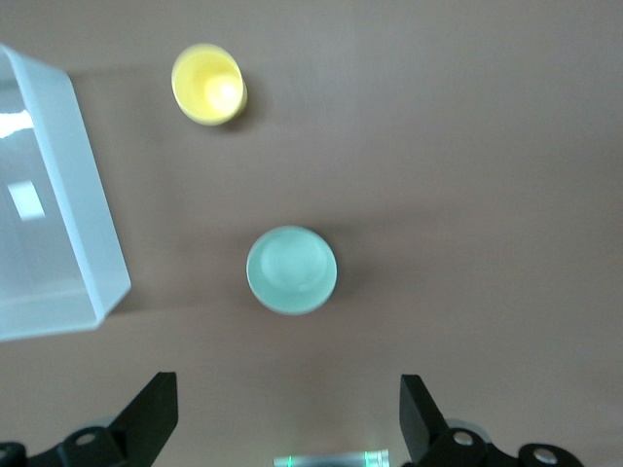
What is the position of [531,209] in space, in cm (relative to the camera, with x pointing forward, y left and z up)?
(52.2, -30.3, 3.9)

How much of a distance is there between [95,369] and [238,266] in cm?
30.1

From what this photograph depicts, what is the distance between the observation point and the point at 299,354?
0.591 m

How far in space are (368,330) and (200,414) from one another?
0.317 m

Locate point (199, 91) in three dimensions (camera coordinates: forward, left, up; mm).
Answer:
(465, 143, 181)

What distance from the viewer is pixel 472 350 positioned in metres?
0.585

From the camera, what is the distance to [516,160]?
0.503 metres

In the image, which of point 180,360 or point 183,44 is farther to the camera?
point 180,360

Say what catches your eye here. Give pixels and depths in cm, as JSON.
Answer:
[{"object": "cup", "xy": [209, 85], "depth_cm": 47.4}, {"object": "bowl", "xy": [291, 269], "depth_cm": 54.6}]

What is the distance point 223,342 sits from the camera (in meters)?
0.586

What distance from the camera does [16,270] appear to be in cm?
55.3

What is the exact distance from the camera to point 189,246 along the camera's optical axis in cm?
54.3

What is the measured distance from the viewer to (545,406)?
61.4 centimetres

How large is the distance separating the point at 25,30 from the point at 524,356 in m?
0.827

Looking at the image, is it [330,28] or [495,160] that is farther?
[495,160]

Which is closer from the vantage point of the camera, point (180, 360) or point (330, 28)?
point (330, 28)

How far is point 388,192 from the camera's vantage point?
517mm

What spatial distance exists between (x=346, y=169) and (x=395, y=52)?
157 mm
